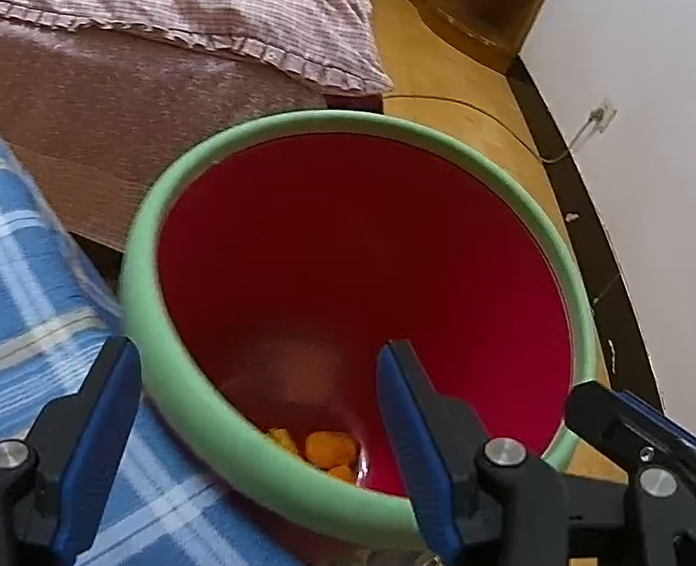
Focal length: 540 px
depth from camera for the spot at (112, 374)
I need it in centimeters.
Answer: Roughly 9.7 centimeters.
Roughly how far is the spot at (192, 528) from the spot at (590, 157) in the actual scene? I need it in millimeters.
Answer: Roughly 1591 millimeters.
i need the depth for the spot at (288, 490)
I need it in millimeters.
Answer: Roughly 165 millimeters.
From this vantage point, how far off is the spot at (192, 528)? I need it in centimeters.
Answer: Roughly 16.6 centimeters.
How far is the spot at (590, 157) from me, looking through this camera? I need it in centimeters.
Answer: Roughly 147.7 centimeters.
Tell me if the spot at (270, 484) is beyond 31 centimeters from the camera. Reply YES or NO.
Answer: NO.
